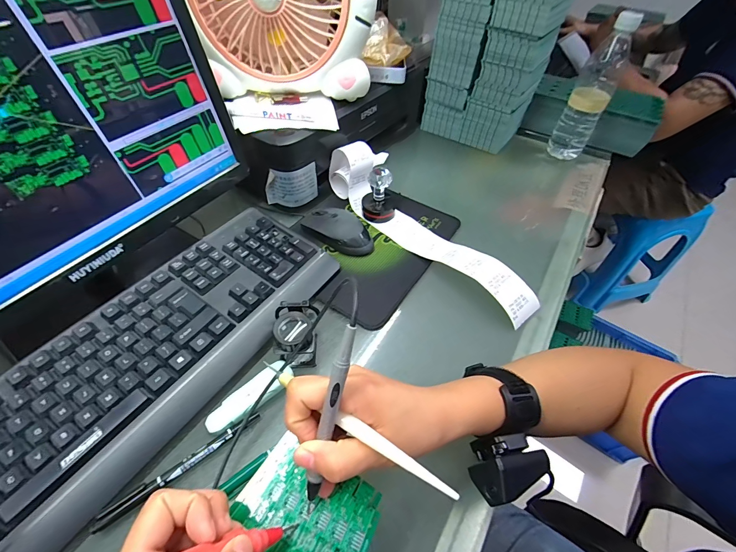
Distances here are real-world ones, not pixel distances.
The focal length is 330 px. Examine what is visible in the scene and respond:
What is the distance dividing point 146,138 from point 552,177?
0.676 m

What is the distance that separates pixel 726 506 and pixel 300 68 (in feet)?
2.009

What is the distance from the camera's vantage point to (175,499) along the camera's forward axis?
0.186 metres

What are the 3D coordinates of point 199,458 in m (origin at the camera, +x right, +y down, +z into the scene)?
(-0.149, 0.161, 0.289)

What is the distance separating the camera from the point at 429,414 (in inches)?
9.04

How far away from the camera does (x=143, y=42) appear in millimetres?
319

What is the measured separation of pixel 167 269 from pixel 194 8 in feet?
1.059

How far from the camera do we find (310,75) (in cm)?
46.9

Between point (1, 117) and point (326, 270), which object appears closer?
point (1, 117)

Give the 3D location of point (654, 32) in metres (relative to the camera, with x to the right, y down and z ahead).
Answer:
(0.908, -0.771, 1.034)

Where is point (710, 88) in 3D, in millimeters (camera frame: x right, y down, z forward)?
(684, -374, 653)

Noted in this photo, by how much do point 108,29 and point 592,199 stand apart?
26.93 inches

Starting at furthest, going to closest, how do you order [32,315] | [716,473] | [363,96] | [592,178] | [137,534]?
[592,178]
[363,96]
[32,315]
[716,473]
[137,534]

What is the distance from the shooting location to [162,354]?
323mm

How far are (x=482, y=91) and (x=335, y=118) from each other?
31.2 cm

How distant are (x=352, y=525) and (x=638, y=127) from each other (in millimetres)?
771

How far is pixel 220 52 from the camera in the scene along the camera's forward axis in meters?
0.433

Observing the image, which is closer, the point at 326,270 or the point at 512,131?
the point at 326,270

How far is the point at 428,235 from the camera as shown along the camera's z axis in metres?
0.489

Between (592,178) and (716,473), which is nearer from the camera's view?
(716,473)

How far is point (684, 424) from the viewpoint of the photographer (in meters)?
0.255

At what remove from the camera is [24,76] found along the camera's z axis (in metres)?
0.263

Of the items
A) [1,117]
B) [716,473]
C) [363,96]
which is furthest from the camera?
[363,96]
